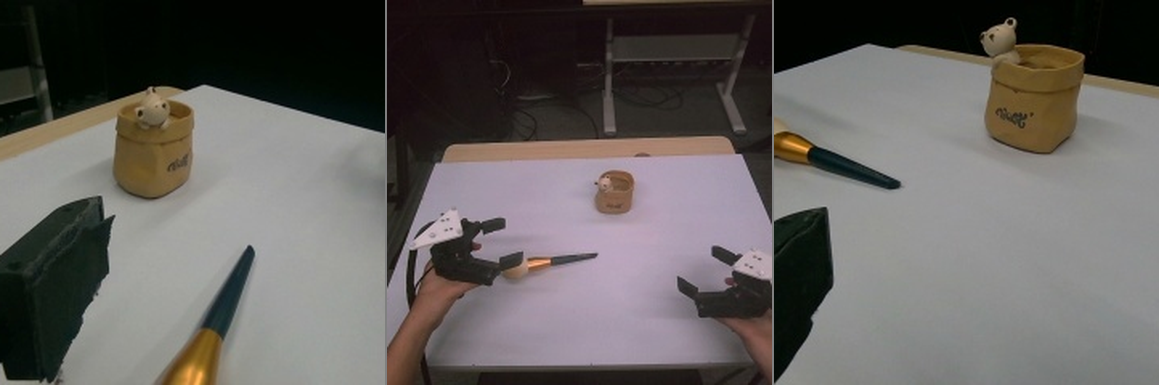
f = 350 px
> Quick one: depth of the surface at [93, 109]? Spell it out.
Sixty centimetres.
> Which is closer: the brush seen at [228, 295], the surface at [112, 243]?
The brush seen at [228, 295].
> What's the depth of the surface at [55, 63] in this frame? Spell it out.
One hundred eighty-six centimetres.
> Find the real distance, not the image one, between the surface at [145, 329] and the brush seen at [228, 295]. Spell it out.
Six centimetres.
